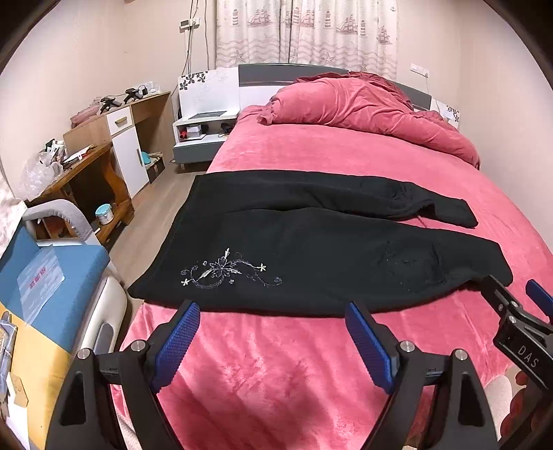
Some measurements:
Input: What's the depth of the point at [131, 258] in this frame? Round it.
Output: It's 96cm away.
Input: Which is nearer to us in this shot, the point at [269, 285] or the point at [414, 228]?
Output: It's the point at [269, 285].
Input: Please report the distance between the lens and the point at [371, 354]. Round it.
Output: The point at [371, 354] sits about 8cm away.
Input: How far off is the point at [180, 86] from whoever took this picture? Round it.
Output: Looks like 150cm.
